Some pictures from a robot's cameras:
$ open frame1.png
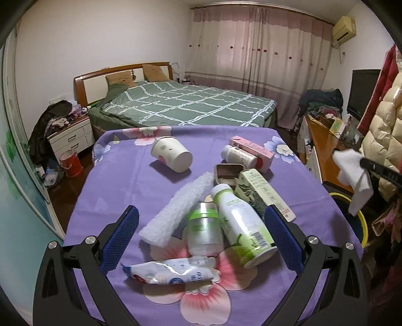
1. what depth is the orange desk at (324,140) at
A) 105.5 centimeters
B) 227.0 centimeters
A
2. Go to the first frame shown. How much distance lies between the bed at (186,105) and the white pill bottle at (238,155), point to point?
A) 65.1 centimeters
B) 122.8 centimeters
B
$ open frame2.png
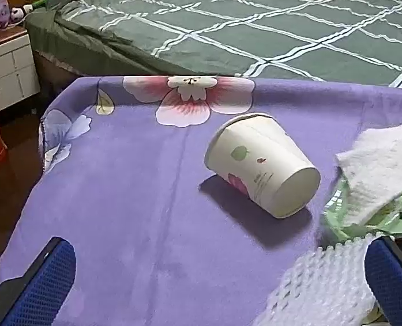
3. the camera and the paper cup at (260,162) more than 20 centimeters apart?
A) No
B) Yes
B
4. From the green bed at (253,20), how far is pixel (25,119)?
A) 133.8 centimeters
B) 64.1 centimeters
A
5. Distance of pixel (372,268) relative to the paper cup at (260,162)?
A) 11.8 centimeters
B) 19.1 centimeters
B
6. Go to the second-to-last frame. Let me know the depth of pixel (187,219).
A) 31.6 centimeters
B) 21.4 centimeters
B
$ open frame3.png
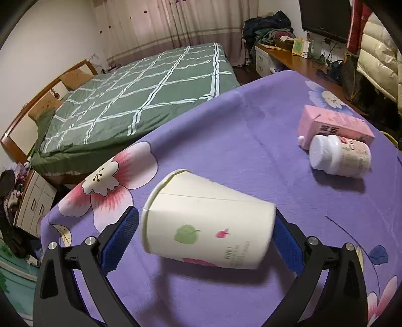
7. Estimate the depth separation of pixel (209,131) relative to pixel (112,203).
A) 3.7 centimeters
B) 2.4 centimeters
A
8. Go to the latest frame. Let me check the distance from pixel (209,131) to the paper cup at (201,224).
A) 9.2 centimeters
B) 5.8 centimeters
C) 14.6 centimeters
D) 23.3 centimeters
C
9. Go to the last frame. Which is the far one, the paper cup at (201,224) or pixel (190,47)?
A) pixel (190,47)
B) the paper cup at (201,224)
A
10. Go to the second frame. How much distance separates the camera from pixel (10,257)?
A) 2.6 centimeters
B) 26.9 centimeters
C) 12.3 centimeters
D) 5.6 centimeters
B
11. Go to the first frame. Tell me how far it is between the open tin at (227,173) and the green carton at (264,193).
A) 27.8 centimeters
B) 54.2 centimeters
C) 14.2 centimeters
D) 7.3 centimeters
C
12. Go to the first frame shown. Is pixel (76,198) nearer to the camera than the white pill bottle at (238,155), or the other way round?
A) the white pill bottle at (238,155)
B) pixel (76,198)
A
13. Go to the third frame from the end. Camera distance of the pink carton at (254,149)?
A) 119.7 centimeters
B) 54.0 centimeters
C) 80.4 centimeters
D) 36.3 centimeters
D
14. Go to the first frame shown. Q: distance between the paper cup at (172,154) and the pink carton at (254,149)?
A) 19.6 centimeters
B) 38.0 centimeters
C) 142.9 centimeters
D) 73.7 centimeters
A
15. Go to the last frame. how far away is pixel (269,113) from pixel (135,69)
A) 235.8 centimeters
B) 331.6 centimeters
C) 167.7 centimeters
C
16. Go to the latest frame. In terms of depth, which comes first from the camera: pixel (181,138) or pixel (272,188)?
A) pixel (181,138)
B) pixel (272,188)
B
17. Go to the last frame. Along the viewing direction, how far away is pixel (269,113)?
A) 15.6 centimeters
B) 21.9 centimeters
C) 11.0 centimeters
B
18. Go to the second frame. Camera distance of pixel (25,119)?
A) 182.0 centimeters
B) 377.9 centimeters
A
